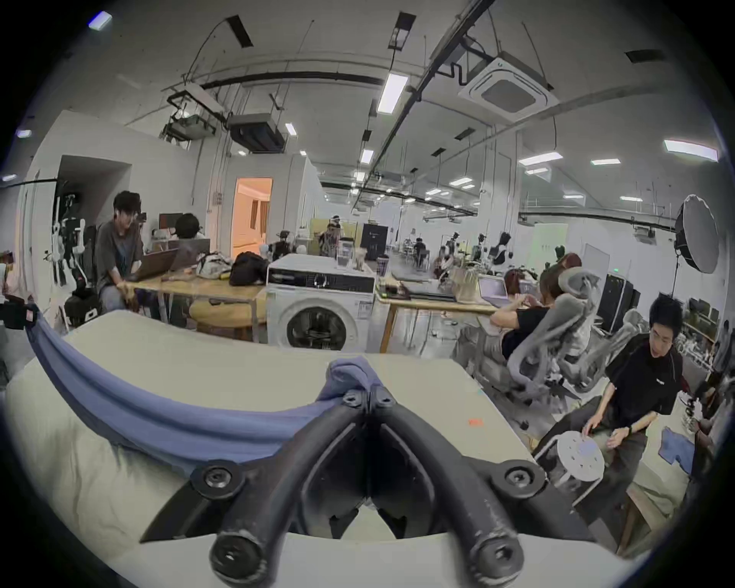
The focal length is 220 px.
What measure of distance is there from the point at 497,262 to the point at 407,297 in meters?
3.119

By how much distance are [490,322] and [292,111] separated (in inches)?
301.20

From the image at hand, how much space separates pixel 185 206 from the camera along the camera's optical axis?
12.905ft

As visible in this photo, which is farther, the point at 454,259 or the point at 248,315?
the point at 454,259

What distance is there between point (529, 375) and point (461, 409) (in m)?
0.668

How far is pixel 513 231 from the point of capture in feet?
17.126

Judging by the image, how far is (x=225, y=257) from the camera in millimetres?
1126

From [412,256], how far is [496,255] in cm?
396.9

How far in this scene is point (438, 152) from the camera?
728.9 centimetres

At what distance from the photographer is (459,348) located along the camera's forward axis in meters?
1.597

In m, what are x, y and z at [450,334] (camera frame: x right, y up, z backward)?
(1.056, -0.506, -2.615)

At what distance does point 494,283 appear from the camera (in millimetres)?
1543

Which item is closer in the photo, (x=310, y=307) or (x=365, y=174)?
(x=310, y=307)

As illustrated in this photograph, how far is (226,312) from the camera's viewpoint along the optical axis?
1.360 metres

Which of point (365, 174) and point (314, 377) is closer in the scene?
point (314, 377)

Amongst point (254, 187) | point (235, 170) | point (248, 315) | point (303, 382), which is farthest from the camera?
point (254, 187)

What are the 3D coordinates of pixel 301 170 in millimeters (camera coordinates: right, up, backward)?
(-1778, 3346, -5137)

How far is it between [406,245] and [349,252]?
649.3 centimetres

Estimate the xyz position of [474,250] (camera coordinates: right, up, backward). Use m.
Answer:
(2.556, 1.046, -4.753)

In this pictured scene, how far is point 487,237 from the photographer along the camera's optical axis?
5.291 meters

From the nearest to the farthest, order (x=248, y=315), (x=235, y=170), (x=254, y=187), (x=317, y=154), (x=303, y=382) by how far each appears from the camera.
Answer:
(x=303, y=382), (x=248, y=315), (x=235, y=170), (x=254, y=187), (x=317, y=154)

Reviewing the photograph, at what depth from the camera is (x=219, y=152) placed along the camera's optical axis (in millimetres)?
4017

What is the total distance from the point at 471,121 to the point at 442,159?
8.967ft
